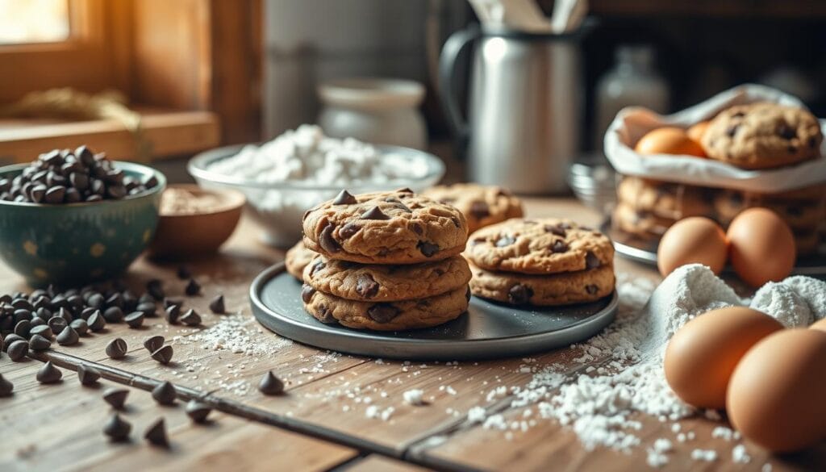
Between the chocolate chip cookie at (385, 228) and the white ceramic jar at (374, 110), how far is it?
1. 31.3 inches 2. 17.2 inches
2. 17.2 inches
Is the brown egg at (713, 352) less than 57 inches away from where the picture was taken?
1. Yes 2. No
1. Yes
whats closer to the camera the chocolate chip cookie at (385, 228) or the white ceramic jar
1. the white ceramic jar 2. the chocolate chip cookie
2. the chocolate chip cookie
